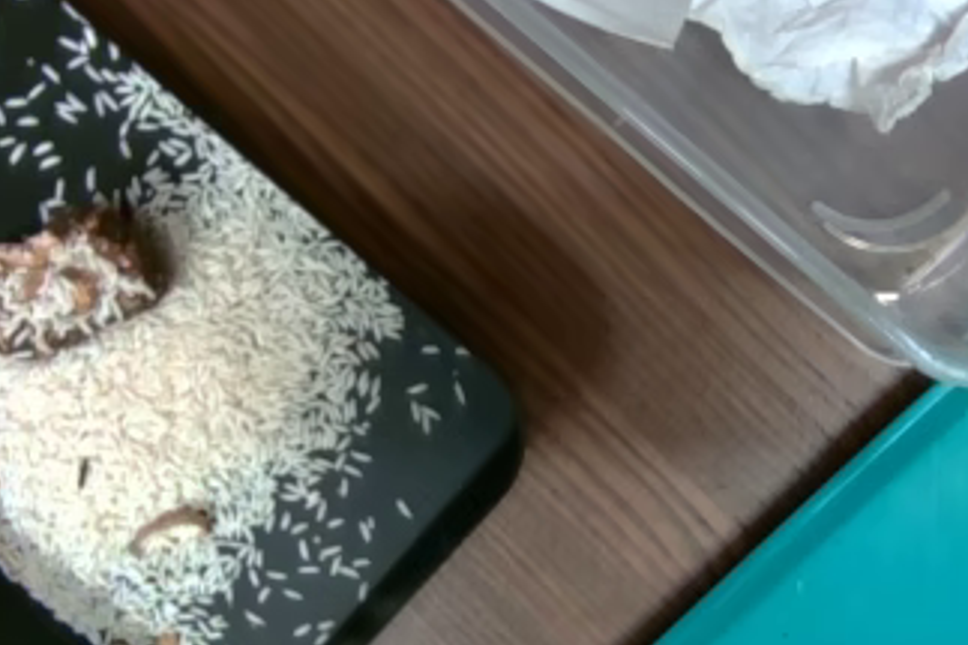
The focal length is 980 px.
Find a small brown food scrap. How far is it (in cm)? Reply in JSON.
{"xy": [55, 286], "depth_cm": 28.4}
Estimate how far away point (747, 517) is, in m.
0.311
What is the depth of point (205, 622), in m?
0.328
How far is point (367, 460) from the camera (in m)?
0.313
